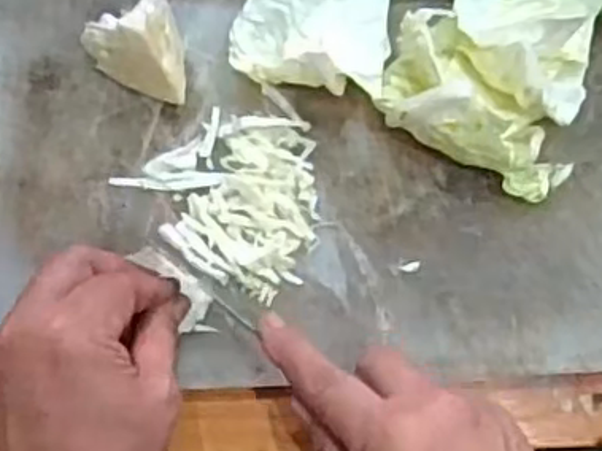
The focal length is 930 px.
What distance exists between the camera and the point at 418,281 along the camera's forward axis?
0.449m

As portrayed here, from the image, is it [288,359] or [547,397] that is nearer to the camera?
[288,359]

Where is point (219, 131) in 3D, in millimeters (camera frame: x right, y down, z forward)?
(-40, -46, 458)

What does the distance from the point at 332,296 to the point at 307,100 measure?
9.9cm

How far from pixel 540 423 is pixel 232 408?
0.490 feet

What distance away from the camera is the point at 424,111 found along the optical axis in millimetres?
426

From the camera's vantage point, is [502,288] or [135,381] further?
[502,288]

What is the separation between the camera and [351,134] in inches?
18.23

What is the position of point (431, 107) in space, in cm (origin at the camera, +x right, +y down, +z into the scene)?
(5.9, -5.4, 42.4)

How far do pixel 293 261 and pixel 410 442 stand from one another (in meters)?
0.127

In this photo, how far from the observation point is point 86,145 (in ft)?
1.496

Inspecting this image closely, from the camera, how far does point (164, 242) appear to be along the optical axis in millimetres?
443

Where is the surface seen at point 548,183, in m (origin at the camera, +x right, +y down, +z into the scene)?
(0.119, -0.020, 0.447)

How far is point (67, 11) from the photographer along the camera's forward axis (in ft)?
1.549

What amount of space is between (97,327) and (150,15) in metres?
0.158

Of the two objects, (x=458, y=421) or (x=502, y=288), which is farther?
(x=502, y=288)

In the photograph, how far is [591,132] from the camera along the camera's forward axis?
0.470m

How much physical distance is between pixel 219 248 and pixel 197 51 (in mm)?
103

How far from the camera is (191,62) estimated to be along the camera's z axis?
0.468 m

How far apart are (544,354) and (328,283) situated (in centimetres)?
10.9

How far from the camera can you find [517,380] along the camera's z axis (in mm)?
451
